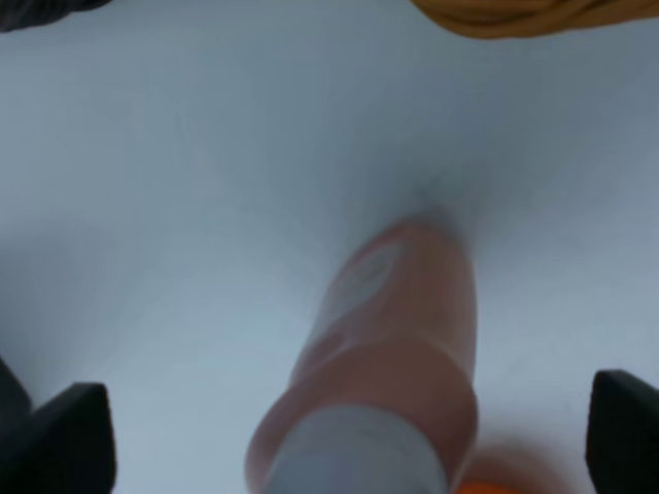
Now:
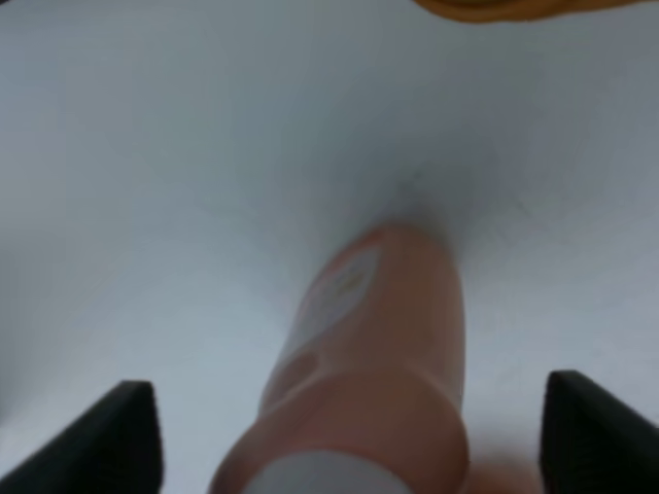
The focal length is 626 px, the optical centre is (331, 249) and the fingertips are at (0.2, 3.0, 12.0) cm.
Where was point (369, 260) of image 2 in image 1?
[389, 253]
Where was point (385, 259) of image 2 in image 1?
[404, 251]
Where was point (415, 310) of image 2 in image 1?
[428, 295]
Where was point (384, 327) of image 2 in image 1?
[400, 309]
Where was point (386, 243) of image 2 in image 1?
[405, 237]
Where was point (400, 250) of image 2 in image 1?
[414, 245]
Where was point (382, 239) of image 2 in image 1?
[402, 234]
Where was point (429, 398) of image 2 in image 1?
[439, 365]
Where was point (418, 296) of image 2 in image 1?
[431, 284]
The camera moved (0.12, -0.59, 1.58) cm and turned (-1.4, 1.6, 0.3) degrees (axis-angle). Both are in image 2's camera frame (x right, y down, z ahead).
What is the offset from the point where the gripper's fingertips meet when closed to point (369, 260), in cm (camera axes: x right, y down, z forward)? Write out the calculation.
Same point in image 1: (389, 253)
Lens distortion: small
With the camera's turn undone = (389, 253) rotated by (1.4, -1.6, -0.3) degrees = (371, 237)
Parallax in y = 237 - 260 = -23 px
Pixels from centre = 237 - 249 = -12 px
Depth = (focal length * move down - pixels from centre * move ahead) / parallax = (626 * (-0.59) - (-12) * 1.58) / (-23) = (-369.34 - (-18.96)) / (-23) = -350.38 / (-23) = 15.2 cm
Right of the camera = (x - centre x) * depth / focal length = (369 - 331) * 15.2 / 626 = 0.9 cm
Down from the camera = (y - centre y) * depth / focal length = (260 - 249) * 15.2 / 626 = 0.3 cm
Offset = (right, down, depth) - fingertips = (0.9, 0.3, 15.2) - (0.2, 3.0, 12.0) = (0.7, -2.7, 3.2) cm
Would closing now pinch that exact spot? no
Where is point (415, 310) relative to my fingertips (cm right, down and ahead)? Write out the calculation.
Same point in image 1: (428, 295)
Lens distortion: small
With the camera's turn undone = (428, 295) rotated by (1.4, -1.6, -0.3) degrees = (410, 279)
Parallax in y = 279 - 310 = -31 px
Pixels from centre = 279 - 249 = 30 px
Depth = (focal length * move down - pixels from centre * move ahead) / parallax = (626 * (-0.59) - 30 * 1.58) / (-31) = (-369.34 - 47.4) / (-31) = -416.74 / (-31) = 13.4 cm
Right of the camera = (x - centre x) * depth / focal length = (415 - 331) * 13.4 / 626 = 1.8 cm
Down from the camera = (y - centre y) * depth / focal length = (310 - 249) * 13.4 / 626 = 1.3 cm
Offset = (right, down, depth) - fingertips = (1.8, 1.3, 13.4) - (0.2, 3.0, 12.0) = (1.6, -1.7, 1.4) cm
Would closing now pinch that exact spot? no
